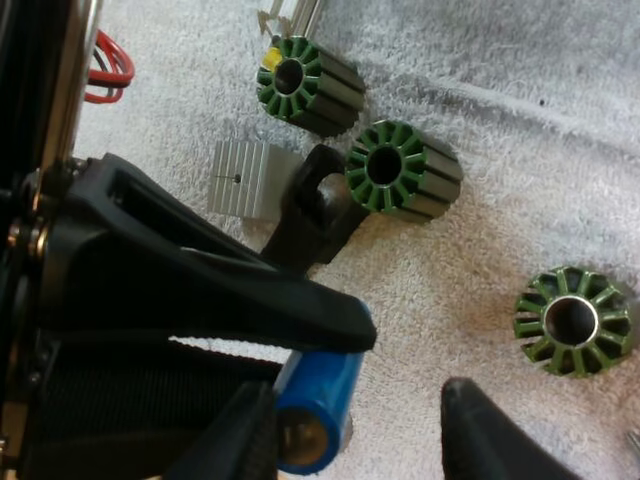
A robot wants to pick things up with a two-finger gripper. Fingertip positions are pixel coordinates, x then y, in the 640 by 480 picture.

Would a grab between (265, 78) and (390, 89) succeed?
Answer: Yes

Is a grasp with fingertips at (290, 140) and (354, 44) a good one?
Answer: Yes

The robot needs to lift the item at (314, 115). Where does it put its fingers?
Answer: [[295, 148], [348, 36]]

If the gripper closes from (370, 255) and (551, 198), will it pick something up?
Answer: No

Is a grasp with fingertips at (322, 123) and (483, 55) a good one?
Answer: No

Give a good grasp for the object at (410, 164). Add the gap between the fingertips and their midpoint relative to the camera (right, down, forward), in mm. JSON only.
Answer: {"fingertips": [[388, 239], [440, 113]], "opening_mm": 62, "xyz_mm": [40, -33, 281]}

